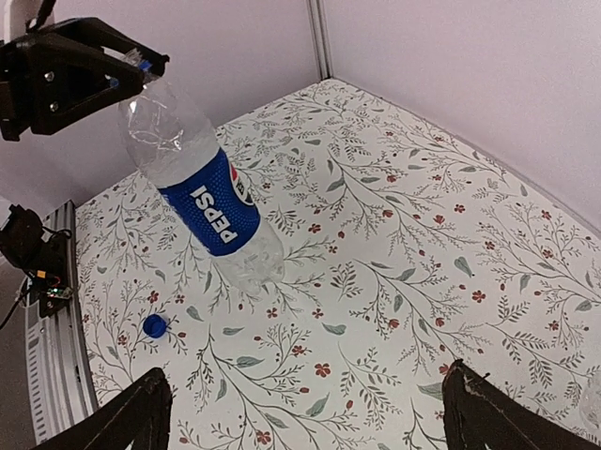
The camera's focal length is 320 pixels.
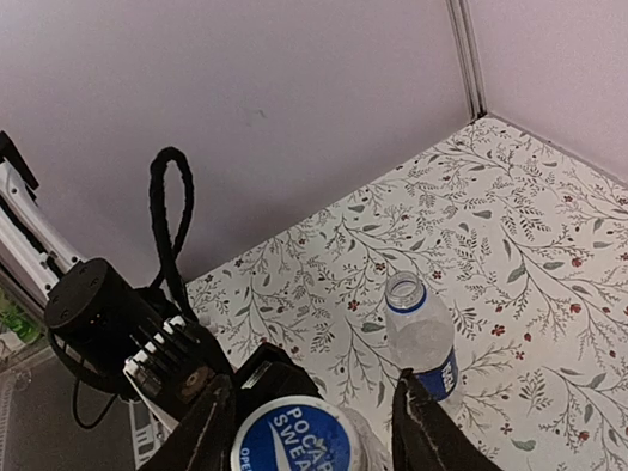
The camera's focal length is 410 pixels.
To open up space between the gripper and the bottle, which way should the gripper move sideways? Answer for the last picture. left
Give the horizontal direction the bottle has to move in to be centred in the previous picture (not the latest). right
